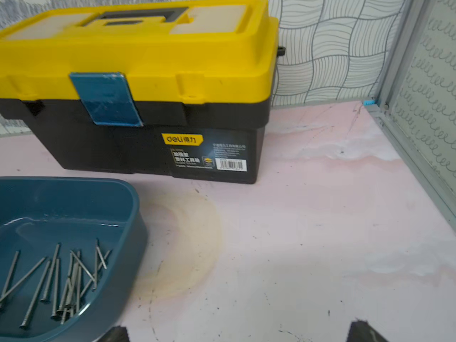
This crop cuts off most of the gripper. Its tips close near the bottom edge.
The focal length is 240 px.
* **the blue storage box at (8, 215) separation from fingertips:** 38.7 centimetres
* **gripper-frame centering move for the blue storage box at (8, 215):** 31.2 centimetres left, 7.6 centimetres down
